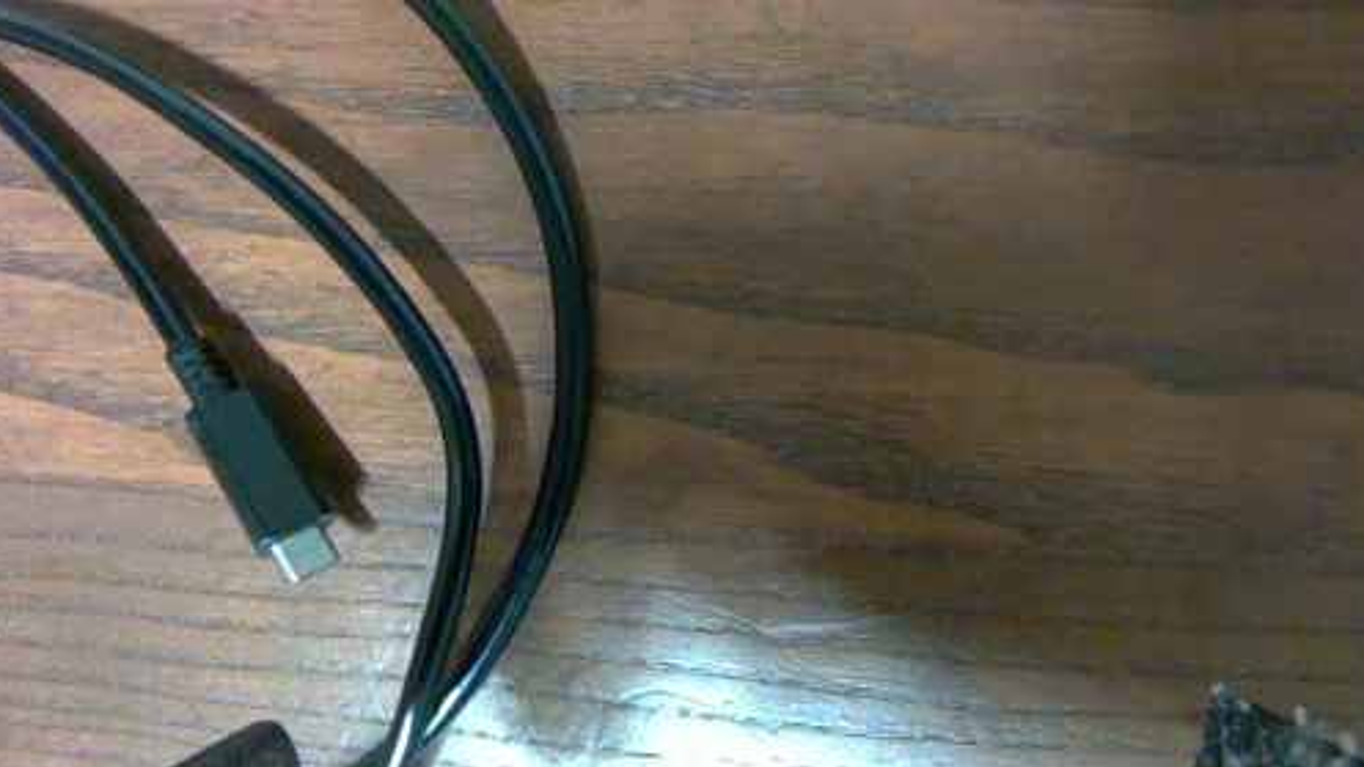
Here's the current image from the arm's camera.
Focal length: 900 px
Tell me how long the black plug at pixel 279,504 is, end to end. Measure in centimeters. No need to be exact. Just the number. 3
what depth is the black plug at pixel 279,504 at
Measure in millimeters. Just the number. 122
